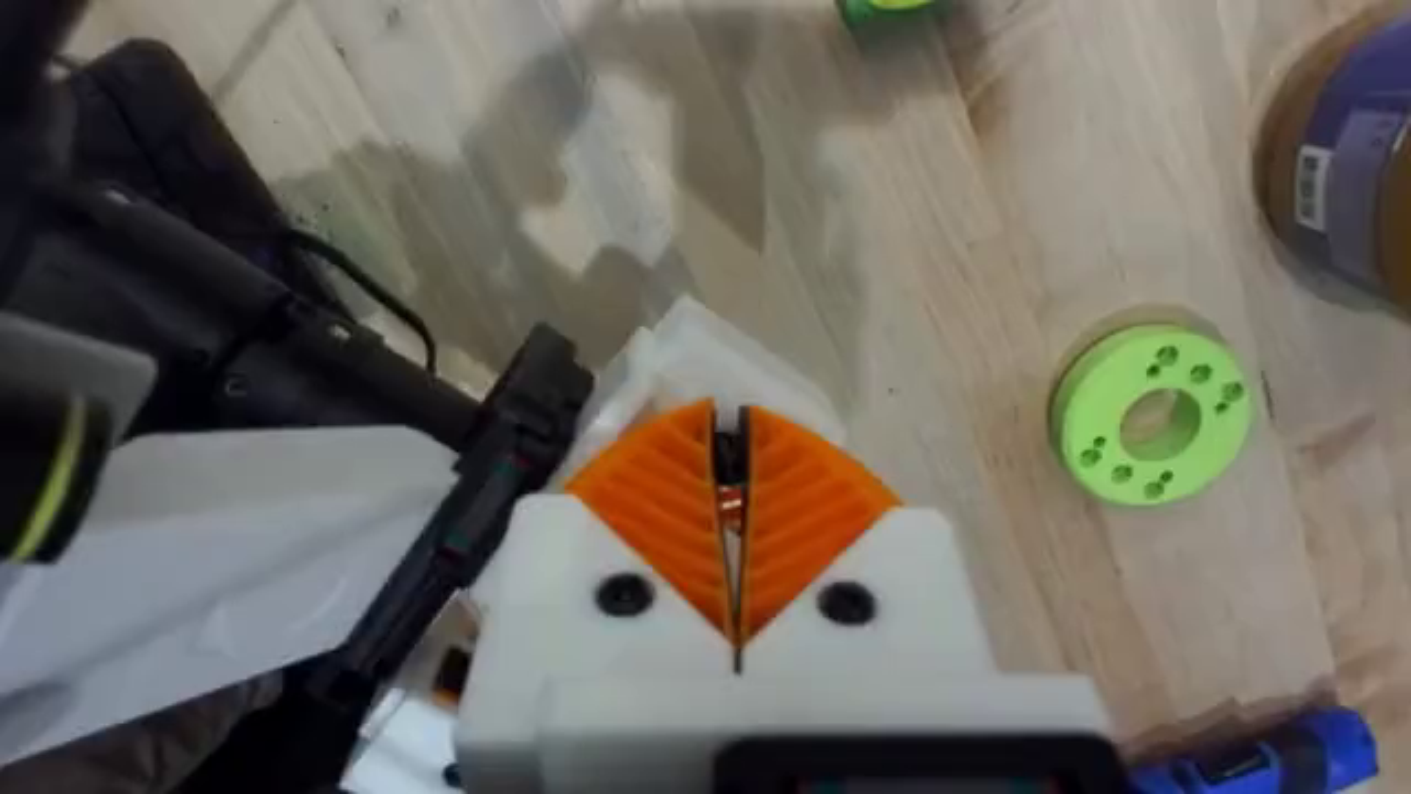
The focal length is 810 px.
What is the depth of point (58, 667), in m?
0.13
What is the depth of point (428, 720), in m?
0.23
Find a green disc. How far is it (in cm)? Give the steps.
Position in the image: (1149, 411)
Endpoints: (1073, 473), (1230, 355)
Span in the image = sqrt((1230 - 1073)^2 + (473 - 355)^2) = 196 px
Real span: about 8.6 cm
Distance = focal length * real span / span in the image = 810 * 8.6 / 196 = 35.5 cm
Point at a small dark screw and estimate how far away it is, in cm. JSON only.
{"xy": [845, 598], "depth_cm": 13.2}
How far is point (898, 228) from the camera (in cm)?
36.1
